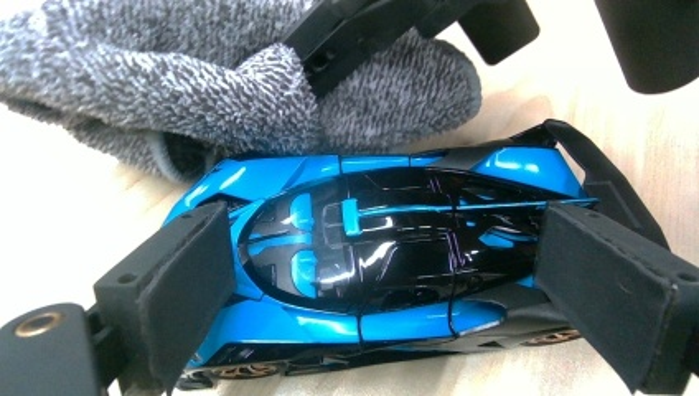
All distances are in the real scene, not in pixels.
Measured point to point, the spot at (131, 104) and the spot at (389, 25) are 76 millimetres apart.
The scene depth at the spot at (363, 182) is 110 millimetres.
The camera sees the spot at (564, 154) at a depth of 123 millimetres.
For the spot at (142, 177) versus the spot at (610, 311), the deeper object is the spot at (142, 177).
